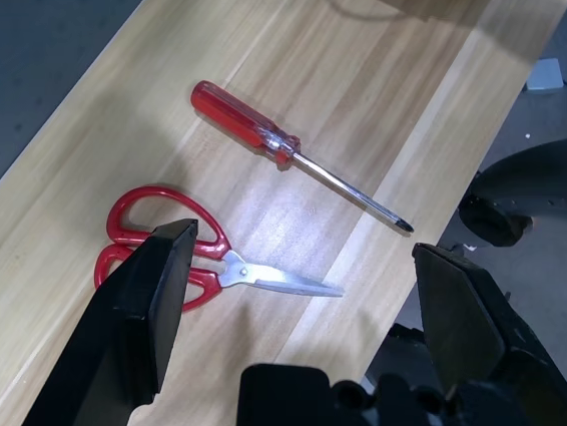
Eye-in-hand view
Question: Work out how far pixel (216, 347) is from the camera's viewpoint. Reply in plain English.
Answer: Roughly 0.258 meters.

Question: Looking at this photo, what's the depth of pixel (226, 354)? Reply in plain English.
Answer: Depth: 0.256 meters.

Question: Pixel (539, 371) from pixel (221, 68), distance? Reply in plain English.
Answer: I'd say 0.290 meters.

